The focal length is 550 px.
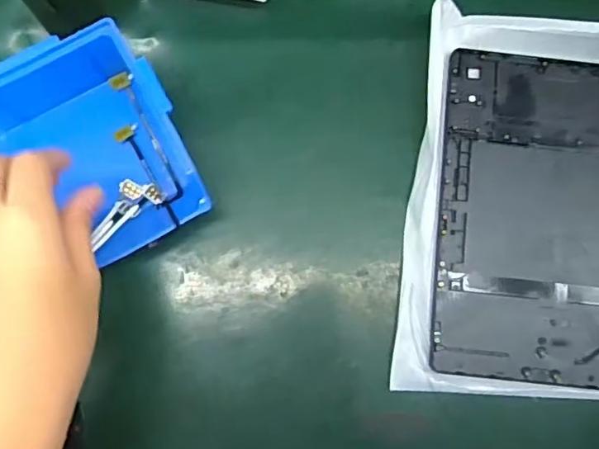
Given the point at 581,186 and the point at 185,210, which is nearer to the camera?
the point at 185,210

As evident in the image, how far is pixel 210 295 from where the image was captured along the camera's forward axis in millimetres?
389

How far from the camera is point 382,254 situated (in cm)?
39.6

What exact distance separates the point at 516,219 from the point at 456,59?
0.419 ft

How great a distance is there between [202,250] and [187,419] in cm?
11.8

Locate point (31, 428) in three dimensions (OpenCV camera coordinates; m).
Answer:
(-0.122, 0.093, 0.248)

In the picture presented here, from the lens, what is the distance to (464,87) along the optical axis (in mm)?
414

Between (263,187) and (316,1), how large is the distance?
0.157 meters

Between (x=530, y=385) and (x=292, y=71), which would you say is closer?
(x=530, y=385)

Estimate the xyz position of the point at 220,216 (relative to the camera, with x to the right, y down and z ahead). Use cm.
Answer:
(-5.7, -0.6, 39.7)

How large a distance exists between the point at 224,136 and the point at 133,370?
0.179 meters

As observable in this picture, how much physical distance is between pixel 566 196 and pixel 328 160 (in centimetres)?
17.5

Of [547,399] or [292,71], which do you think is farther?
[292,71]

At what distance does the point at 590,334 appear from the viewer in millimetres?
384

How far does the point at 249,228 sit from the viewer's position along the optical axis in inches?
15.62

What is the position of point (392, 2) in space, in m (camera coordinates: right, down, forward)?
(0.072, -0.170, 0.426)

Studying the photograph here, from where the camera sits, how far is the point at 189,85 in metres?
0.409

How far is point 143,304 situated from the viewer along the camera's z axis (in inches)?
15.29

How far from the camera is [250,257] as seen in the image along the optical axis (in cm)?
39.4

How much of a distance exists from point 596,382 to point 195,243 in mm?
292

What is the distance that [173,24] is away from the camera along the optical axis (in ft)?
1.357
